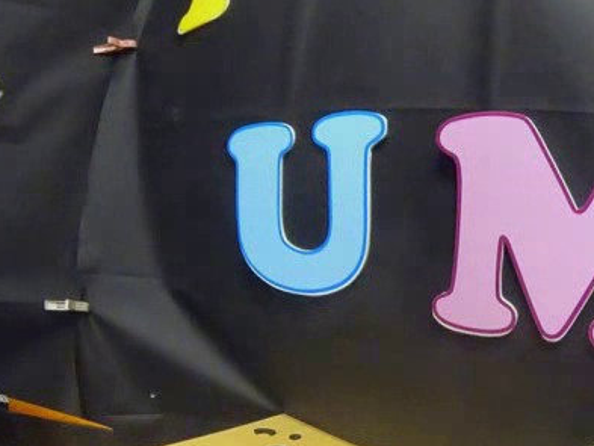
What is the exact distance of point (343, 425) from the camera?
762mm

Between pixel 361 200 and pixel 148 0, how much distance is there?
31.31 inches

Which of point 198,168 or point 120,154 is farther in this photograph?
point 120,154

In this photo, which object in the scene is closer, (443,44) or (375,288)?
(443,44)

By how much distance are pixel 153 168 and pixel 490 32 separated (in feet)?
2.31

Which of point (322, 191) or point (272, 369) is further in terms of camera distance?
point (272, 369)

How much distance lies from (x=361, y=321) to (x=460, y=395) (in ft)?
0.61

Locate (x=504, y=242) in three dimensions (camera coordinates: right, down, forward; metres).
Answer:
(0.235, 0.022, 0.516)

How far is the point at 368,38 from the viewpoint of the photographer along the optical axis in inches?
25.77

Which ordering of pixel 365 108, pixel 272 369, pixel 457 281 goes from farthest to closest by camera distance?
pixel 272 369 > pixel 365 108 > pixel 457 281

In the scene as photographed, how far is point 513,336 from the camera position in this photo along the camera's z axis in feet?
1.68

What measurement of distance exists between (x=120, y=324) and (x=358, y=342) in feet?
1.74

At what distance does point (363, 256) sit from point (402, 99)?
24.8cm

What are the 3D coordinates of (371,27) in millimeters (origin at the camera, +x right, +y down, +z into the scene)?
(88, -325, 652)

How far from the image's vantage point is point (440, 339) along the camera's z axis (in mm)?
590

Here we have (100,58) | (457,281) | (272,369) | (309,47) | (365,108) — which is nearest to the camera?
(457,281)

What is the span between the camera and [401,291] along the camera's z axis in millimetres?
627

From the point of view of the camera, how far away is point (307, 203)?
72.2cm

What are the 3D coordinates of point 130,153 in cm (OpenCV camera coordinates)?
(-36.0, -17.4, 98.7)

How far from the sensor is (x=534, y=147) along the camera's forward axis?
1.582 ft

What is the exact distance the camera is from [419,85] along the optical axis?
59.4 centimetres

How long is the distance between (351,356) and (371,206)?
26.0 centimetres

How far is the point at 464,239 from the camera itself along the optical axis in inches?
21.65
